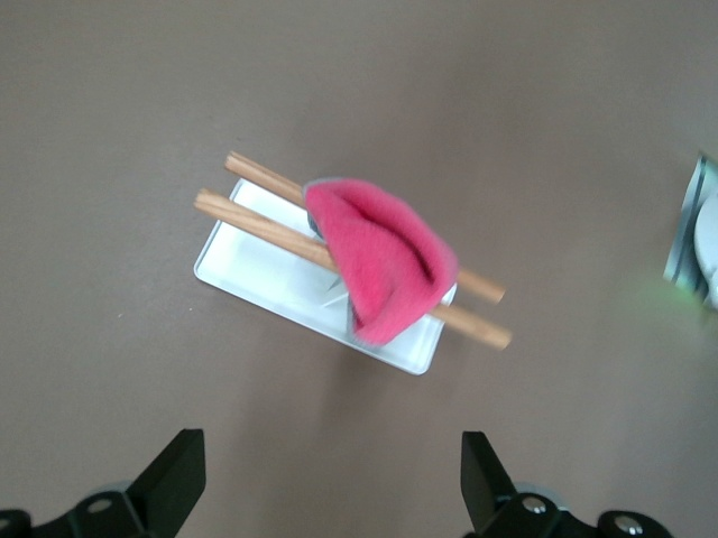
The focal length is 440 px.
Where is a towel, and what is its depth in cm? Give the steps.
Position in the image: (397, 268)
Edge pixels: (361, 180), (414, 322)
Apparent size = √((414 - 361)² + (322 - 180)²) = 152 px
Real size ≈ 9.9 cm
Depth = focal length × real size / apparent size = 440 × 9.9 / 152 = 28.7 cm
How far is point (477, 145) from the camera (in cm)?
49.0
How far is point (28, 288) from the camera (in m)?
0.350
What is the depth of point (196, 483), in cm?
14.3
